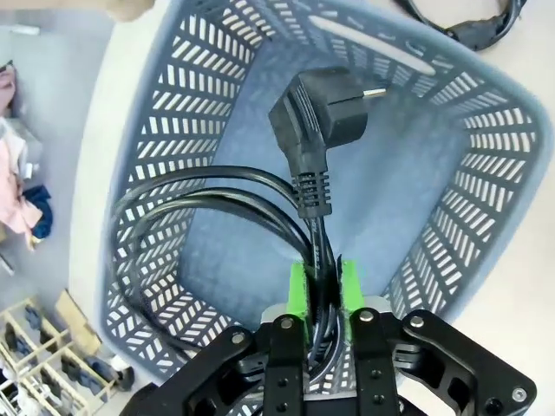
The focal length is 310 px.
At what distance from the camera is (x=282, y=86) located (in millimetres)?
262

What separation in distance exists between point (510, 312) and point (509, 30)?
0.272 m

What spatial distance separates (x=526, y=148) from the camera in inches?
5.03

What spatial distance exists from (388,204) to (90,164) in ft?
5.778

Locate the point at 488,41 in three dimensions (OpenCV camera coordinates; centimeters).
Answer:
(16.4, -13.5, 18.0)

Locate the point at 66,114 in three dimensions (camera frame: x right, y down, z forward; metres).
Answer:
(-1.297, -0.600, 1.548)

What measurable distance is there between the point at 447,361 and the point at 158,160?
0.215 m

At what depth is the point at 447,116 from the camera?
0.225 meters

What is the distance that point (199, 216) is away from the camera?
0.318 meters

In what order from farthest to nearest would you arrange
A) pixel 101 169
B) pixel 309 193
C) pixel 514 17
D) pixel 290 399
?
pixel 101 169 > pixel 514 17 > pixel 309 193 > pixel 290 399

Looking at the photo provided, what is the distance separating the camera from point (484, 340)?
26.2 centimetres

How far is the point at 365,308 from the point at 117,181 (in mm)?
171

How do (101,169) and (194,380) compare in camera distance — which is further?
(101,169)

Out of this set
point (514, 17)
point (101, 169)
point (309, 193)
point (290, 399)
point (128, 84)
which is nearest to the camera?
point (290, 399)

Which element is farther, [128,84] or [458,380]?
[128,84]

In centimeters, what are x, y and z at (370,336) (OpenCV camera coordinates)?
(3.0, 4.0, 9.4)

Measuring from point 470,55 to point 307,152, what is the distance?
9.2 cm

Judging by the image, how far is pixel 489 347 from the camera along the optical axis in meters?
0.262

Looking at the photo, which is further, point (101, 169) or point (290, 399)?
point (101, 169)

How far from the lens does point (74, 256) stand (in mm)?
1787

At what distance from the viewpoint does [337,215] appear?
0.276 meters

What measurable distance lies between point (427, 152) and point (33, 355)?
9.261 feet

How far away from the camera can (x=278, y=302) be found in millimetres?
315
